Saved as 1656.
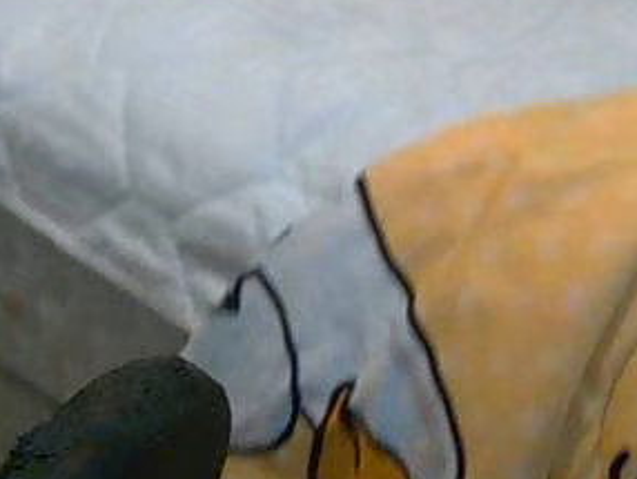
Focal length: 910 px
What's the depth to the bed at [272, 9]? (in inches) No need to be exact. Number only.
27
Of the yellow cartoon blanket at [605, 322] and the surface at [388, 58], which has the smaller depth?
yellow cartoon blanket at [605, 322]
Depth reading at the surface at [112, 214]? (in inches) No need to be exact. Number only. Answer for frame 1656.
24
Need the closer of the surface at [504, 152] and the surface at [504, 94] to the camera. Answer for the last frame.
surface at [504, 152]
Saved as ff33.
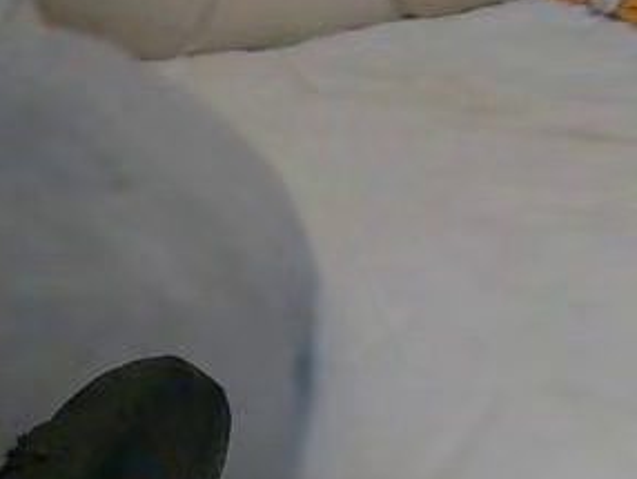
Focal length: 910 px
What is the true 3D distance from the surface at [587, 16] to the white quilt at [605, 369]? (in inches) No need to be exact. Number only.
34
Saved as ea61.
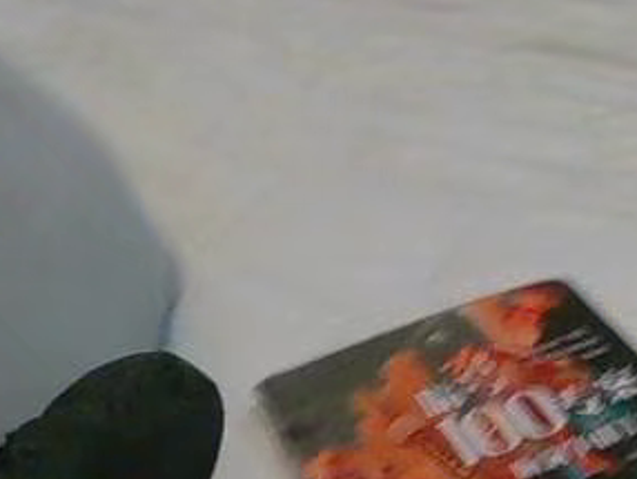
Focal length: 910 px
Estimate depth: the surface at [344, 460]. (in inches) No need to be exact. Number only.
13
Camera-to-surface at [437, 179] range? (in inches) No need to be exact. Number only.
20
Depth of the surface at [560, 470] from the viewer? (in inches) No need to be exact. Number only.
12
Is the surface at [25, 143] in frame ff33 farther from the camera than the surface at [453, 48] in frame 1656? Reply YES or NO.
NO
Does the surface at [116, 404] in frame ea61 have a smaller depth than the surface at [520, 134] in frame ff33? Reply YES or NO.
YES
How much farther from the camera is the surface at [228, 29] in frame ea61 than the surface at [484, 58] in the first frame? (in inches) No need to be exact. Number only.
6
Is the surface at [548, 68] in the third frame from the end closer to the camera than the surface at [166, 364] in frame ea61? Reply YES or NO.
NO
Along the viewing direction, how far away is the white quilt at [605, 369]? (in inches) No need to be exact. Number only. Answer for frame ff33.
20
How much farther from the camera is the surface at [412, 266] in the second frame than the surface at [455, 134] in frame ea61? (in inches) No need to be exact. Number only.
4
